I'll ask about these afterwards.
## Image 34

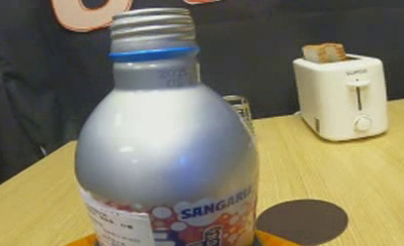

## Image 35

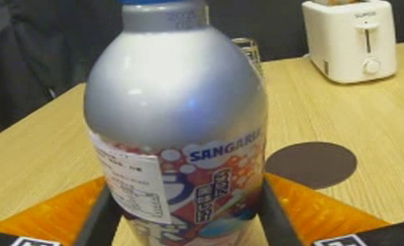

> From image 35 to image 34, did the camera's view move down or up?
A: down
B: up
B
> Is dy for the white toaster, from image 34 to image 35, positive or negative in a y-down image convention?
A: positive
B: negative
B
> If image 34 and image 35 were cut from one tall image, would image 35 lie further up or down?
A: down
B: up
A
